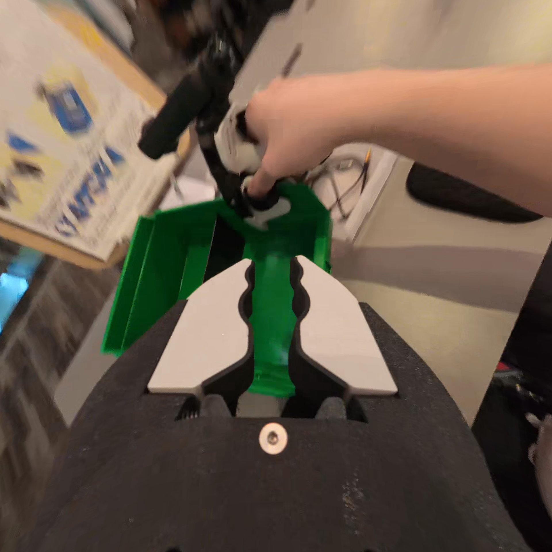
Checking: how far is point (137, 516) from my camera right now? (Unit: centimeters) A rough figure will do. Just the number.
4
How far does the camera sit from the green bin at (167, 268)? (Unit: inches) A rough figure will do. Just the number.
16
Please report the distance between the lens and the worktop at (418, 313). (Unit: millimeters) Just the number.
334
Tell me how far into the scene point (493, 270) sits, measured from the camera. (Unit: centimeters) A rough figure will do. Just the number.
31
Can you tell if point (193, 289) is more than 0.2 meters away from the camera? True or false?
True.
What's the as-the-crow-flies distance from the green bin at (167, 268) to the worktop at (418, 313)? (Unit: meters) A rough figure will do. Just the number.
0.41
